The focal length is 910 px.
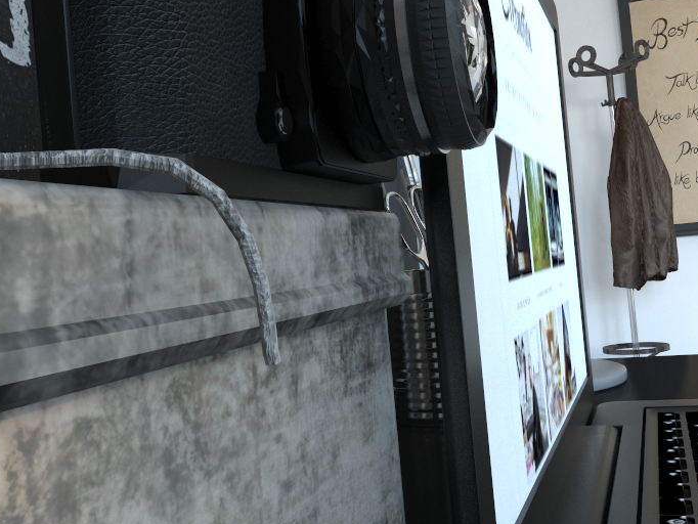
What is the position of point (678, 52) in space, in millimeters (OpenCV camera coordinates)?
(1418, -903, 3941)

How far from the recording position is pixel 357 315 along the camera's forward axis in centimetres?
21

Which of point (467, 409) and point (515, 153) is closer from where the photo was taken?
point (467, 409)

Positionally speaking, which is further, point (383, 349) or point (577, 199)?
point (577, 199)

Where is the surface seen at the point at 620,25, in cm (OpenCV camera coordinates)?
(119, -104, 401)

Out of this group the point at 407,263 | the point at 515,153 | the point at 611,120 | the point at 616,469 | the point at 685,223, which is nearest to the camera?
the point at 515,153

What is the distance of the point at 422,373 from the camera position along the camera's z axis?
75cm

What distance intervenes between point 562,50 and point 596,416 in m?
3.75

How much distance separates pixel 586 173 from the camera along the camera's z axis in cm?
411

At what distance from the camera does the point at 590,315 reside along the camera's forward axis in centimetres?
412

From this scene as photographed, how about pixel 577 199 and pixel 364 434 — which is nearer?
pixel 364 434

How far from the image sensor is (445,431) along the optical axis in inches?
10.2

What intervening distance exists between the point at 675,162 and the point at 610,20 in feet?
2.28

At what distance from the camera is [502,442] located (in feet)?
1.01

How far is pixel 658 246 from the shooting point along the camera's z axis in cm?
354

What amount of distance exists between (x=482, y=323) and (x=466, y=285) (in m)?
0.03

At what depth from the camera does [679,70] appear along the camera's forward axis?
3.94 meters

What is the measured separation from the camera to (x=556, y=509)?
408mm

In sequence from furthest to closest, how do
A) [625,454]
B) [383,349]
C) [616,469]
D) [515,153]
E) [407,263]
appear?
[407,263] → [625,454] → [616,469] → [515,153] → [383,349]

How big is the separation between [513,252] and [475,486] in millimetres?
138

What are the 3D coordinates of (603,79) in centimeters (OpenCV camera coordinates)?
(114, -82, 408)

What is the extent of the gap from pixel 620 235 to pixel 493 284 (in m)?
3.40

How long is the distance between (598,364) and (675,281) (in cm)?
332
